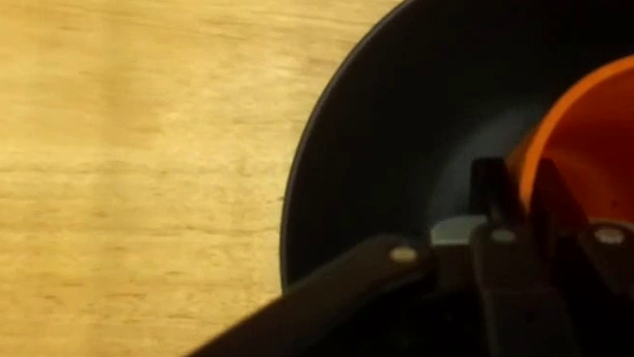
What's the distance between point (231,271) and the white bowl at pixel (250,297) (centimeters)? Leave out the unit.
Not in frame

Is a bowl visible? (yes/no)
Yes

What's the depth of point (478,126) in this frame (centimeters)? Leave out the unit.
24.3

